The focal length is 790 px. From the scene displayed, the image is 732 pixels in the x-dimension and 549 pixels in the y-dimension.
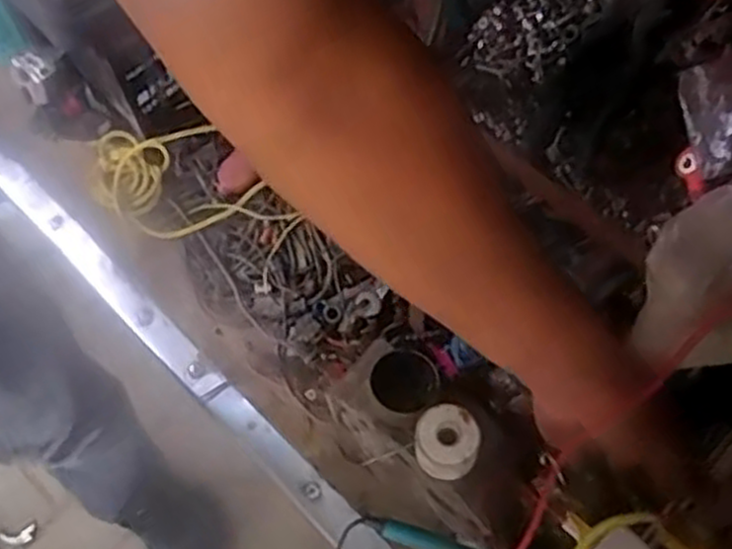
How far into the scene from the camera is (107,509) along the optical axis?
3.303ft

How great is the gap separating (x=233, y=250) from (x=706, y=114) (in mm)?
657

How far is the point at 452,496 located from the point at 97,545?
675 millimetres

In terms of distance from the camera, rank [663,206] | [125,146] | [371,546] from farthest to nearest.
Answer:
[125,146], [371,546], [663,206]

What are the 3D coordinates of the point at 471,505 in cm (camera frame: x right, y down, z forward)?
(9.5, 20.8, 71.0)

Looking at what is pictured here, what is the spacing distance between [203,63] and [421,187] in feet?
0.37

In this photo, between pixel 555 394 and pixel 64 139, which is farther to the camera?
pixel 64 139

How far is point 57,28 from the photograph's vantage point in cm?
90.7

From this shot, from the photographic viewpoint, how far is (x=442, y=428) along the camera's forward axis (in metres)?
0.68

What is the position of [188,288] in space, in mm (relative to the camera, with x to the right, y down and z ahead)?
(-224, 18, 986)

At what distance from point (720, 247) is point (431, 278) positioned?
0.480ft

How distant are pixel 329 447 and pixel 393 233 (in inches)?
21.85

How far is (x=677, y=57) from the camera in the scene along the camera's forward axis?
0.51 m

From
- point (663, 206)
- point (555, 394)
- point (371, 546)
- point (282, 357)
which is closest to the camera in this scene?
point (555, 394)

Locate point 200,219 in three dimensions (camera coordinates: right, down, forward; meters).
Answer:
(-0.216, -0.071, 1.023)

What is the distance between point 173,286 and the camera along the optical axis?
0.99 m

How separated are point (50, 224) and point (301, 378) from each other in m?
0.40

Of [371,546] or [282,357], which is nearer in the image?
[371,546]

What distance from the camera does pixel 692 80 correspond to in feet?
1.47

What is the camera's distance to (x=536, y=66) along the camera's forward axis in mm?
547

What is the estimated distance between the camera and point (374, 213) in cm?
36.6

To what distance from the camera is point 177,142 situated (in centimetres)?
107.2

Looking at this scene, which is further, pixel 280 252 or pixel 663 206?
pixel 280 252
